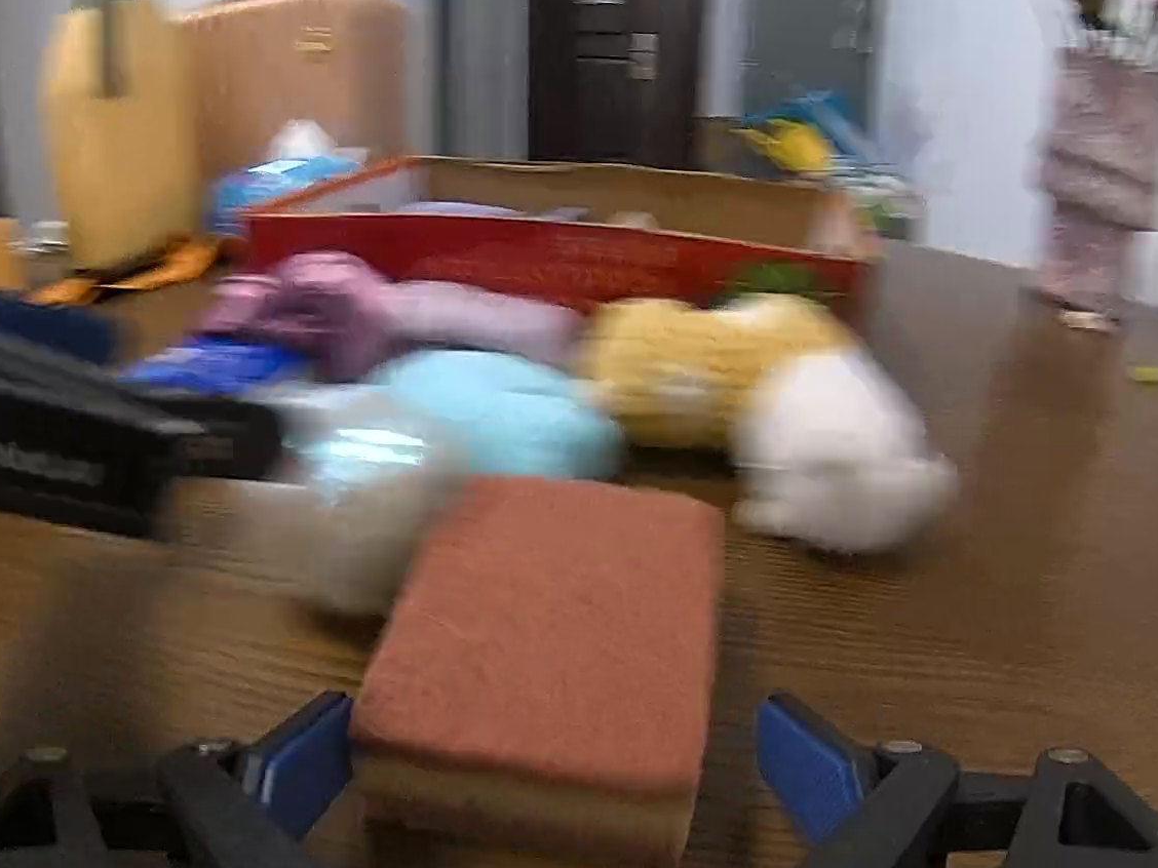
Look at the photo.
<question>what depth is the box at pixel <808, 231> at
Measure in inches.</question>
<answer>Somewhere near 19.6in.</answer>
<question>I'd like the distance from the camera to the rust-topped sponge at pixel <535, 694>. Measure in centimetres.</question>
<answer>Around 13.6cm.</answer>
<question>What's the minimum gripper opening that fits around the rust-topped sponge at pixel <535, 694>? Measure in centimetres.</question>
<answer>I'd say 6.3cm.</answer>
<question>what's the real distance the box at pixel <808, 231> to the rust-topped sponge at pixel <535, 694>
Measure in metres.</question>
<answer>roughly 0.471m</answer>
